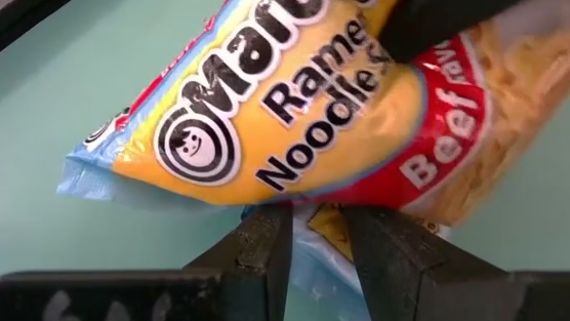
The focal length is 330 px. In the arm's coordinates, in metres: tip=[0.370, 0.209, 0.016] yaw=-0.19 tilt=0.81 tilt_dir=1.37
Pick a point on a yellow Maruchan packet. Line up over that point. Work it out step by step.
Yellow Maruchan packet: pixel (298, 99)
Going straight down, the gripper lands at: (321, 201)
Gap right in the image ≈ -0.009 m
Gap up in the image ≈ 0.011 m
Image right, in the arm's axes = (cos(yaw), sin(yaw)) = (cos(-0.19), sin(-0.19)) = (0.982, -0.189)
Image up, in the arm's axes = (-sin(yaw), cos(yaw)) = (0.189, 0.982)
Move = gap right · image right + gap up · image up = -0.009 · (0.982, -0.189) + 0.011 · (0.189, 0.982) = (-0.007, 0.013) m
Target = tip + move = (0.370, 0.209) + (-0.007, 0.013) = (0.363, 0.222) m
Length of the move = √((-0.007)² + 0.013²) = 0.015 m
Already lined up (within 0.02 m)? 0.015 < 0.02, so yes
